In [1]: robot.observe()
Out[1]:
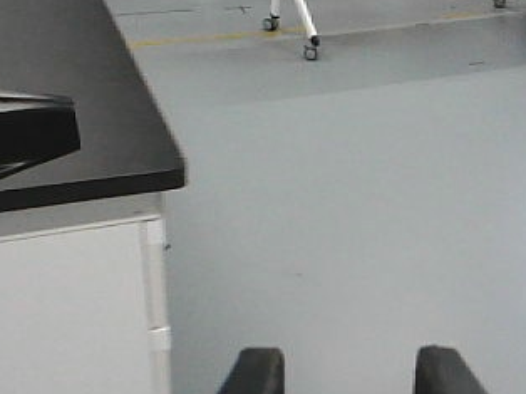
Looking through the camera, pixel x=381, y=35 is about 3.77 m away.
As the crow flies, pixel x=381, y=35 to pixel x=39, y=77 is 2.83 m.
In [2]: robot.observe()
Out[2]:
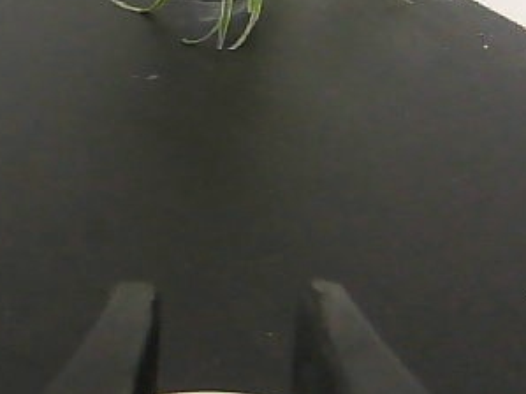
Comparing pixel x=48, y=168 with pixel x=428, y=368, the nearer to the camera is pixel x=428, y=368.
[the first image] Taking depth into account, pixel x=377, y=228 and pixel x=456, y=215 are 0.24 m apart.
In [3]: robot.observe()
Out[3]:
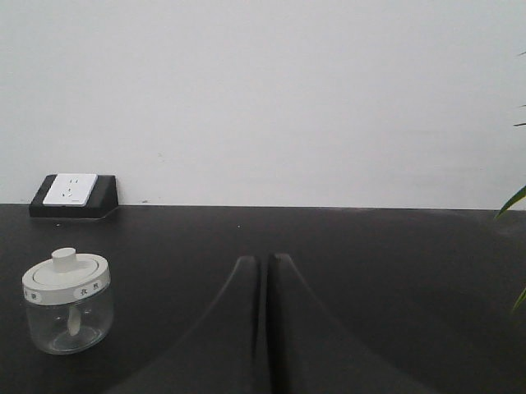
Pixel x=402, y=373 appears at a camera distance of 0.38 m.
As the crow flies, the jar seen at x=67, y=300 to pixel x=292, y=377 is 0.38 m.
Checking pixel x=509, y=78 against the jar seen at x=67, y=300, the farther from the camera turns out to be pixel x=509, y=78.
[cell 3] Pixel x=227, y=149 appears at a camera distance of 0.86 m.
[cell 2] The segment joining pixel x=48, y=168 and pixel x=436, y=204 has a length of 0.33 m.
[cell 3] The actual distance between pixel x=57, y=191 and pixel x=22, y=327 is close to 0.44 m.
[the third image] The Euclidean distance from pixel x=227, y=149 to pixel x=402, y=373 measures 0.57 m.
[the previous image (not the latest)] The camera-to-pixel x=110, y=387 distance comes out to 0.09 m.
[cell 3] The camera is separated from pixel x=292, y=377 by 0.07 m.
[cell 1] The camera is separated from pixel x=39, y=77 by 1.13 m.
